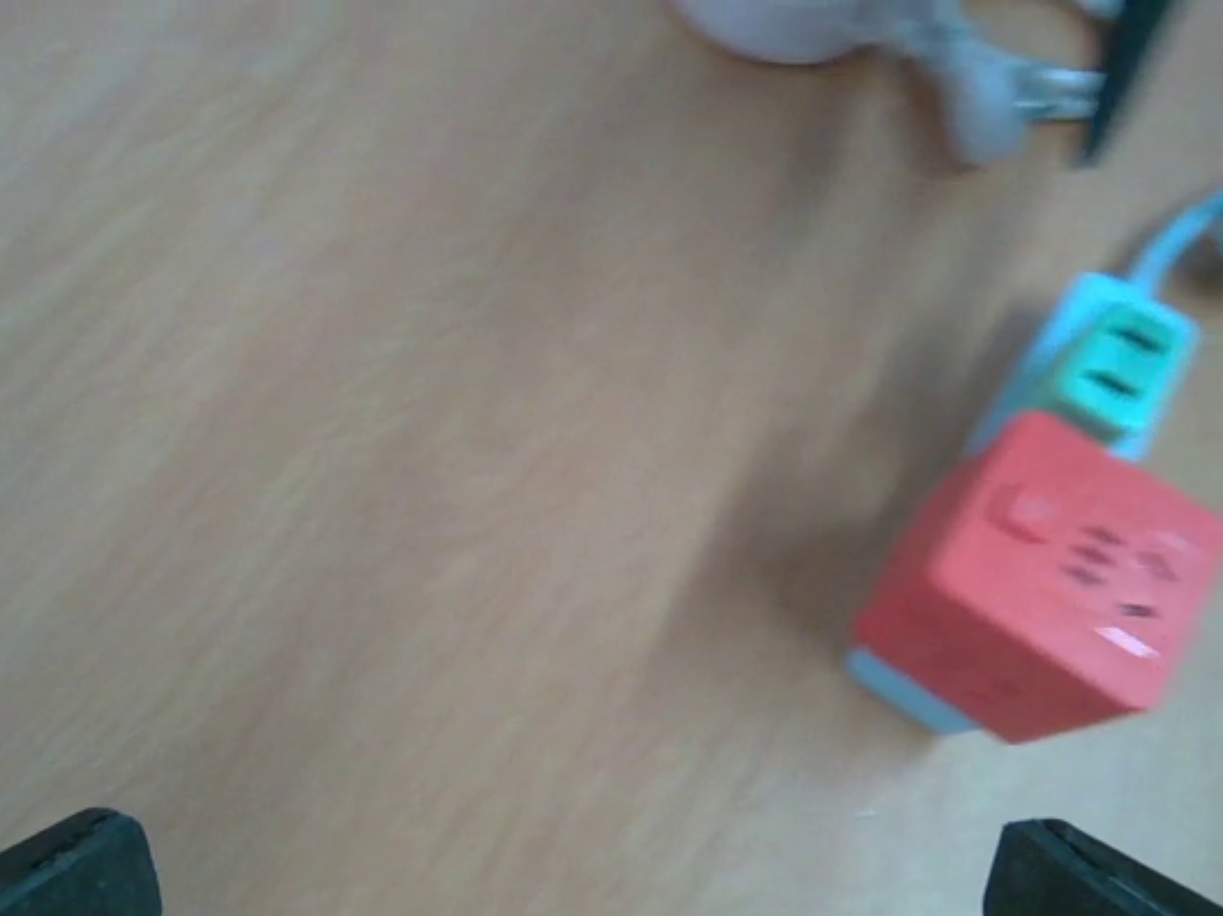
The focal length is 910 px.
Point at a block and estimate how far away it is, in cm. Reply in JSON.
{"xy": [1044, 589], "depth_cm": 21.3}
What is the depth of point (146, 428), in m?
0.309
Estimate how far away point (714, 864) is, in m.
0.271
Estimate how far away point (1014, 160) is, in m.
0.369
